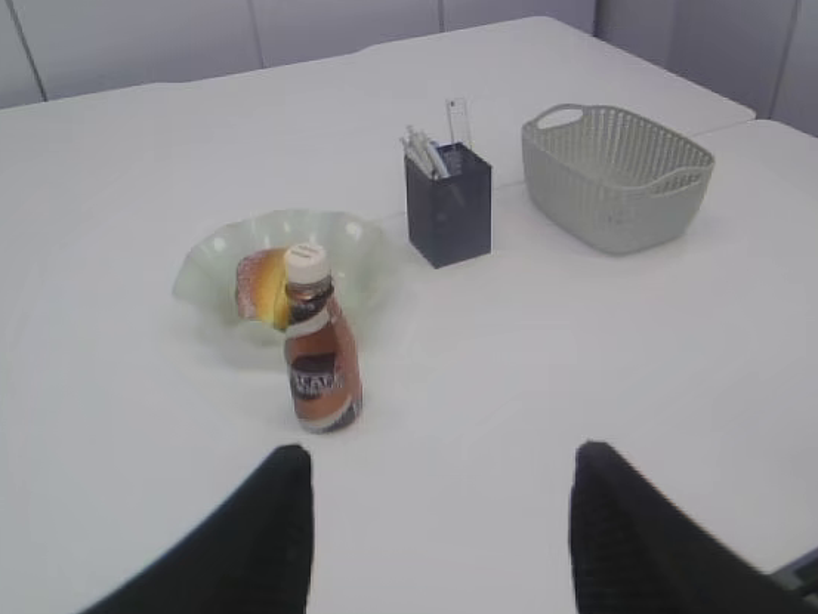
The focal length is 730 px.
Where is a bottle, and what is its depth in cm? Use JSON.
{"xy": [320, 342], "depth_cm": 54.6}
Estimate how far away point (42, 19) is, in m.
1.15
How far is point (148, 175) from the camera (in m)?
0.97
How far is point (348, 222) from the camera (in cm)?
78.7
